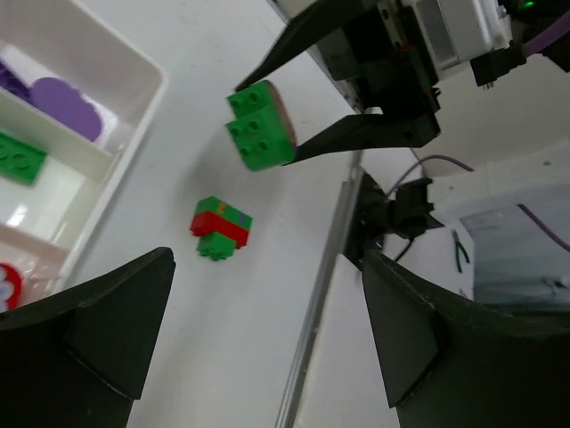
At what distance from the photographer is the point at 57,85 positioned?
30.5cm

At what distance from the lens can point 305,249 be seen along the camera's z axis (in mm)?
546

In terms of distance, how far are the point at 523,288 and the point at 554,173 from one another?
2420mm

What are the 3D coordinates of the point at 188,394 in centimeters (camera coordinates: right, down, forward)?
(-9.7, 19.0, 37.2)

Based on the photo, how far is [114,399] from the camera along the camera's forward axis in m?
0.100

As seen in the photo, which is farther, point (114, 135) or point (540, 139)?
point (540, 139)

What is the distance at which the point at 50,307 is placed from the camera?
84mm

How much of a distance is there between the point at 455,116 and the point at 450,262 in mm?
388

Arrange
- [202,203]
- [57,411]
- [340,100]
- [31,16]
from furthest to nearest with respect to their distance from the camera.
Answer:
[340,100] → [202,203] → [31,16] → [57,411]

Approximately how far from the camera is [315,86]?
655 mm

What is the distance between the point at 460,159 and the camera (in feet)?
2.842

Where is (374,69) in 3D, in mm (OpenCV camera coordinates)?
(67, -103, 243)

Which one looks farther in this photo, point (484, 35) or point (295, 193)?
point (295, 193)

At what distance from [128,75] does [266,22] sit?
353 mm

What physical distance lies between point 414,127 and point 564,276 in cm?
257.6

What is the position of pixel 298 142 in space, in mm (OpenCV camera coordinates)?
(34, -126, 587)

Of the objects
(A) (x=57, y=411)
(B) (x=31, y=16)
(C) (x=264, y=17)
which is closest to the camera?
(A) (x=57, y=411)

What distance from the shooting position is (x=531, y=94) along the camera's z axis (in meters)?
0.683

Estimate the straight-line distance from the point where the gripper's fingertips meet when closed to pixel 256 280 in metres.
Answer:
0.325

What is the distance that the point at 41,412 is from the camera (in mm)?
72

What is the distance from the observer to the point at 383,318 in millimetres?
117

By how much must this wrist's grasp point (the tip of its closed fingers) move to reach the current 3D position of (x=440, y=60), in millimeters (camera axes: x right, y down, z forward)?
(87, -95, 24)

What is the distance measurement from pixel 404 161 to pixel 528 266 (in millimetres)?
1840

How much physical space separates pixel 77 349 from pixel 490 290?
295.5cm

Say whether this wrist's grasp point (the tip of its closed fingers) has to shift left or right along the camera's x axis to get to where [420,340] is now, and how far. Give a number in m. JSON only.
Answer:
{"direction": "right", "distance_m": 0.041}

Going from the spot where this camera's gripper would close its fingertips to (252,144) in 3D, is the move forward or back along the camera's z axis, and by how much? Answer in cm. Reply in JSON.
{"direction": "forward", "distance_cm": 11.3}

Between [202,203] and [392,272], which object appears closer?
[392,272]
